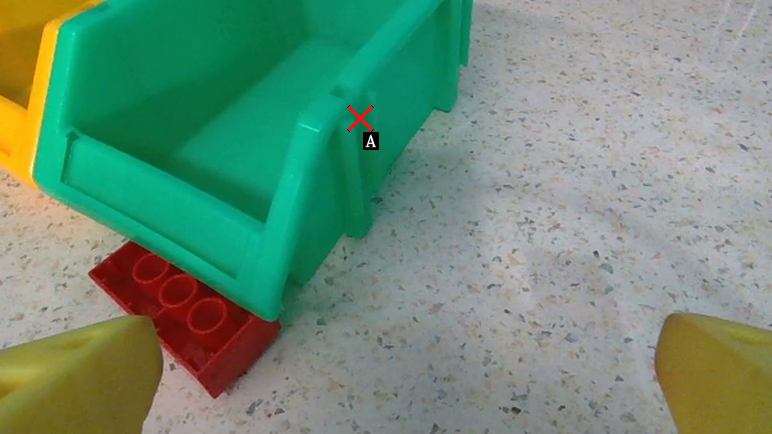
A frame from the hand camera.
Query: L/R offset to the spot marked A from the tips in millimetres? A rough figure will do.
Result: It comes to 15 millimetres to the left.
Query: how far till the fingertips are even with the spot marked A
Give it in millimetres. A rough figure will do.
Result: The spot marked A: 92 millimetres.
